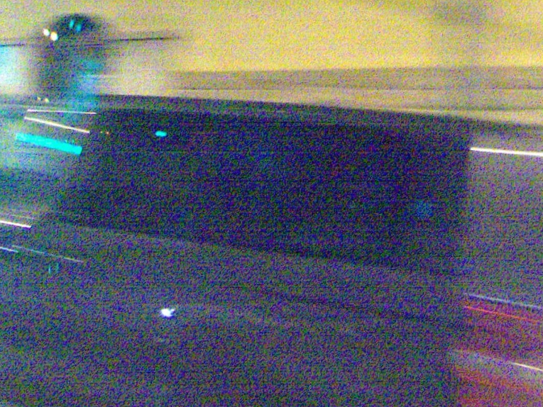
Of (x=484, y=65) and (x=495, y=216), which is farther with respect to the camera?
(x=484, y=65)

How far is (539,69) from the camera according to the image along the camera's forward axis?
19.0 feet

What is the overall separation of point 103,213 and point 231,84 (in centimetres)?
445

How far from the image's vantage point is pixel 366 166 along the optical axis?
8.38 feet

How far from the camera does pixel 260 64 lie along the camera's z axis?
733 centimetres

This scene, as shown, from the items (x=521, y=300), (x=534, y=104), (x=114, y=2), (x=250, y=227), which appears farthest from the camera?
(x=114, y=2)

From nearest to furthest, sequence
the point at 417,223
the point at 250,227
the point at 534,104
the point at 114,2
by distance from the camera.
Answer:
the point at 417,223 → the point at 250,227 → the point at 534,104 → the point at 114,2

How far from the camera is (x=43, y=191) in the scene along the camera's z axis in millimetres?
3442

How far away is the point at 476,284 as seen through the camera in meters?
2.36

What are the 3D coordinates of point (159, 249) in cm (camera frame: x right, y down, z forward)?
(-47, 18, 297)

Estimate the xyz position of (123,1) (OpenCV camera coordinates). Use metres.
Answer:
(-1.74, -2.31, 8.43)

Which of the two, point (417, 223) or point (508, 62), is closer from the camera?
point (417, 223)

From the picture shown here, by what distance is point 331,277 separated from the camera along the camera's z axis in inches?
101

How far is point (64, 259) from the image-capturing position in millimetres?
3231

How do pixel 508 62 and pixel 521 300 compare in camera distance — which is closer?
pixel 521 300

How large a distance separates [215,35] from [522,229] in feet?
19.3

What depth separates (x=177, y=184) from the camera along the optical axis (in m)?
2.95

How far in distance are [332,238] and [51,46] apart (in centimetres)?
768

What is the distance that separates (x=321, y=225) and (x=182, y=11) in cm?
579

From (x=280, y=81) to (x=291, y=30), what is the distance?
20.8 inches

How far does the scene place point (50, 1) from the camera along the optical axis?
9.10 m

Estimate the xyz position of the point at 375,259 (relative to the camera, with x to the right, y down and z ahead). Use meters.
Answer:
(0.44, 0.23, 2.95)

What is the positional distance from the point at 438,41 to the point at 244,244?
4227 millimetres
